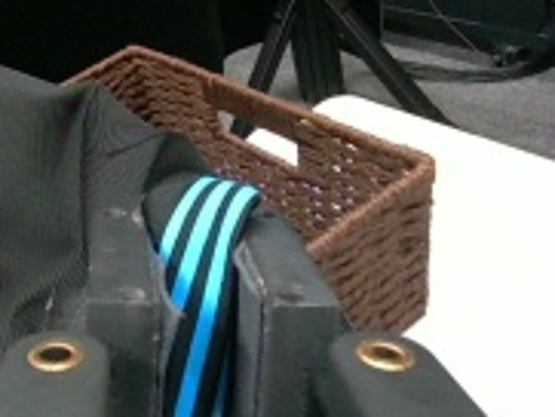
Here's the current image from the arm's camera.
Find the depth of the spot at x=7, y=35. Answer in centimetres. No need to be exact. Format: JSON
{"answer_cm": 113}
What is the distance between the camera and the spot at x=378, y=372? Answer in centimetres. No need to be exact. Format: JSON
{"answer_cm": 7}
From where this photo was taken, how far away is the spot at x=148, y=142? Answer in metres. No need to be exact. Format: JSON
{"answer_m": 0.16}
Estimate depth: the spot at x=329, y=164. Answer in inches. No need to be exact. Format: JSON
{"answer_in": 16}
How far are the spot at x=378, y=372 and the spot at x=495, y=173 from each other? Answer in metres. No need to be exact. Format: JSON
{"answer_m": 0.49}
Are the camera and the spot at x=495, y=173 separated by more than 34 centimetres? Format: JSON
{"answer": true}
